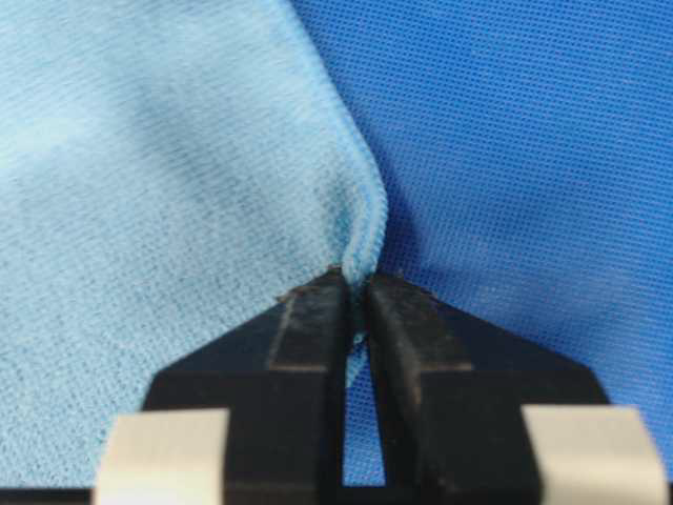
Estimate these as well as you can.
Operator: Which of these two is further from the camera: the spot at pixel 345,294, the spot at pixel 329,159?
[1] the spot at pixel 345,294 [2] the spot at pixel 329,159
Robot: [2]
Operator: I'm trying to figure out how much farther back the spot at pixel 159,349 is than the spot at pixel 486,467. Any idea?
[1] 78mm [2] 164mm
Robot: [1]
Operator: Camera distance of the spot at pixel 621,416?
[1] 42mm [2] 76mm
Robot: [2]
